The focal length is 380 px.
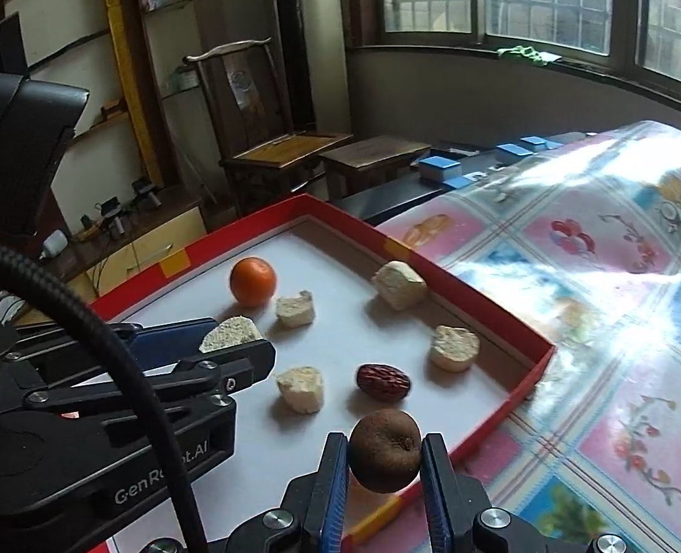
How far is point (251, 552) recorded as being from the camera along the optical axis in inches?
2.34

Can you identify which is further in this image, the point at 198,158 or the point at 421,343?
the point at 198,158

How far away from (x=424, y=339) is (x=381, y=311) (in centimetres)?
3.7

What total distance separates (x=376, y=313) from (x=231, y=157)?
1550 millimetres

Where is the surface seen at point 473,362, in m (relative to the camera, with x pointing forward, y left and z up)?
(0.213, -0.079, -0.050)

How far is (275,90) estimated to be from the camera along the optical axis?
5.374 ft

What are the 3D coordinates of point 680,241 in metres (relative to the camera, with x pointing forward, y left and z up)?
(0.291, -0.359, 0.060)

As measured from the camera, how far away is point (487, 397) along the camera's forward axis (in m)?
0.193

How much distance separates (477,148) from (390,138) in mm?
364

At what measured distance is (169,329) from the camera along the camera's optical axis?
16.4 centimetres

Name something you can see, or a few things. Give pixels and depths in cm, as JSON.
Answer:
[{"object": "glossy floral cloth", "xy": [653, 374], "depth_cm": 19.0}, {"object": "brown wrinkled round fruit", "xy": [383, 458], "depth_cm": 10.0}]

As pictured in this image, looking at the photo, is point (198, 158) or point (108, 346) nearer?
point (108, 346)

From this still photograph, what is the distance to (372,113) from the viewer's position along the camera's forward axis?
1871mm

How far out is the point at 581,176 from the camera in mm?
344

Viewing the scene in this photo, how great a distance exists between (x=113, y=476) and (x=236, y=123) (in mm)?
1709

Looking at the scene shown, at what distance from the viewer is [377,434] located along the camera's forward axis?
0.344ft

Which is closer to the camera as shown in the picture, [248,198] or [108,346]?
[108,346]

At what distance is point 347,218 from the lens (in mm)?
315
